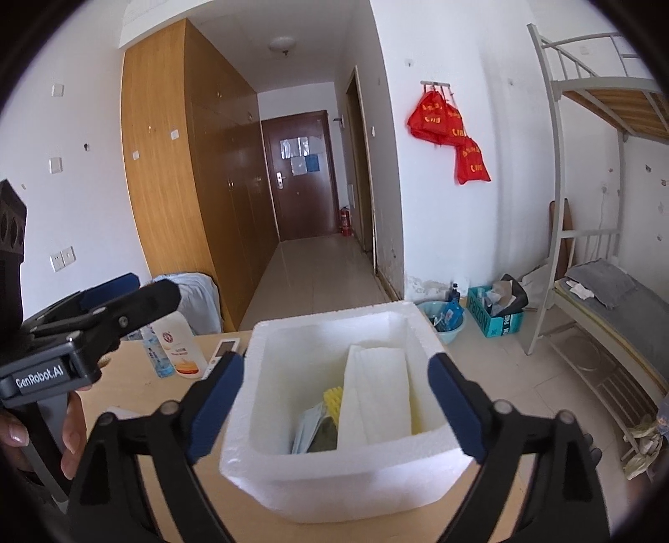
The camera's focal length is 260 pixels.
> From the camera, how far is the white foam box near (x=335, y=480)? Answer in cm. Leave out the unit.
11.8
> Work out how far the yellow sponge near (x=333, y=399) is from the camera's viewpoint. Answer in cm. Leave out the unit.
24.0
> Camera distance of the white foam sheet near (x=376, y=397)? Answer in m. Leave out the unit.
0.230
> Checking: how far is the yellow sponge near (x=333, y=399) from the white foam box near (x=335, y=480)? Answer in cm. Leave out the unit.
12.2
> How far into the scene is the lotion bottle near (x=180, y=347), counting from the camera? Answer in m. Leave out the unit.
0.382
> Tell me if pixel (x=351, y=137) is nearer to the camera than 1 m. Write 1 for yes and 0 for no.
0
